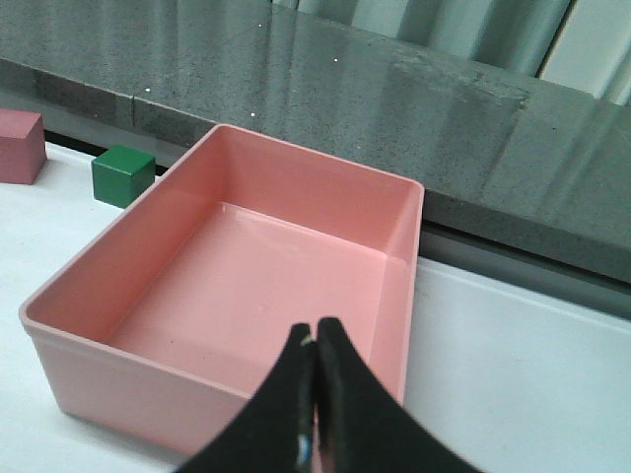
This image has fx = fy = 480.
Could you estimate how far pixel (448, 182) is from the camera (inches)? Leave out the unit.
22.1
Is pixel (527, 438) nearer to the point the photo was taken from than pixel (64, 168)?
Yep.
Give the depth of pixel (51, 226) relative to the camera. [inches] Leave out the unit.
19.9
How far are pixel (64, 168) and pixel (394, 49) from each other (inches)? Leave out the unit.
26.8
